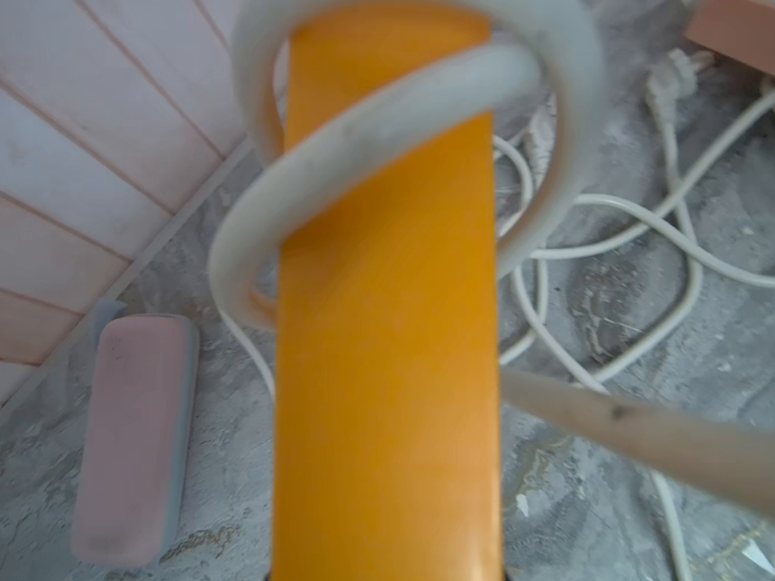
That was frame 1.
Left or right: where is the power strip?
right
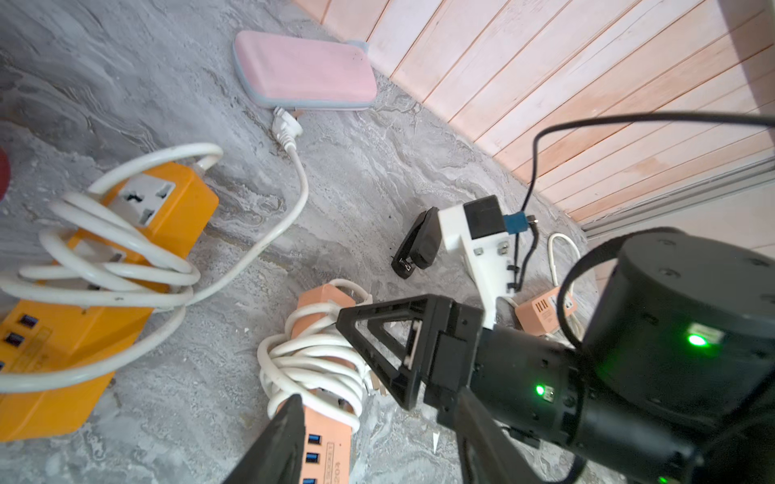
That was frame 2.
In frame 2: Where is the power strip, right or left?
left
